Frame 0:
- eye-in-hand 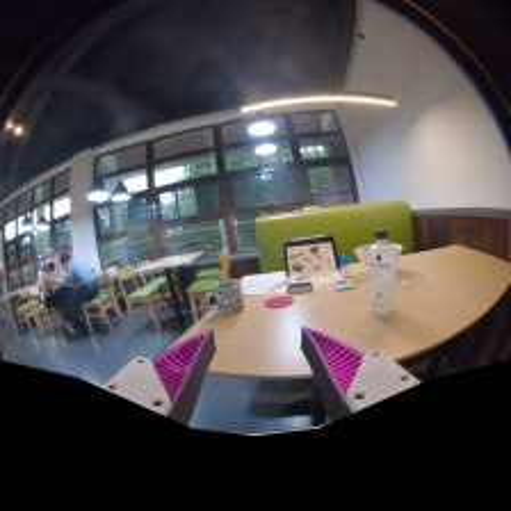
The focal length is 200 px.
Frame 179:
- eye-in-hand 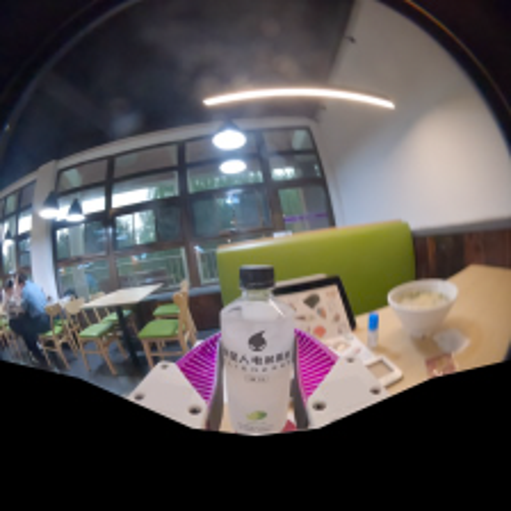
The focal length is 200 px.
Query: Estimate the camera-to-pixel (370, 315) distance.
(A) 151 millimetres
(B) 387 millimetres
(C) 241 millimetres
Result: B
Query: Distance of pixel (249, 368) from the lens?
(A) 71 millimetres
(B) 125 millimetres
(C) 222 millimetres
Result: B
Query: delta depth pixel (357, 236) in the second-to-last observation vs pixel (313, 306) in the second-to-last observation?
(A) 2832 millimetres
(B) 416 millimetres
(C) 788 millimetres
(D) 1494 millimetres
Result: C
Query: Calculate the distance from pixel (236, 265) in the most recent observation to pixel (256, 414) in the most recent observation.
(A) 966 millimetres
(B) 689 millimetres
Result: A
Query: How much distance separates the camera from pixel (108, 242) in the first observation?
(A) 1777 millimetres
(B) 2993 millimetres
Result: B
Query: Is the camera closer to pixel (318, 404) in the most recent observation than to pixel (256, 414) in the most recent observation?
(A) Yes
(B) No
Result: A
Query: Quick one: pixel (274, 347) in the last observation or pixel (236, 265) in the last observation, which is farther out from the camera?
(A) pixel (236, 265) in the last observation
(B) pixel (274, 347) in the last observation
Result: A
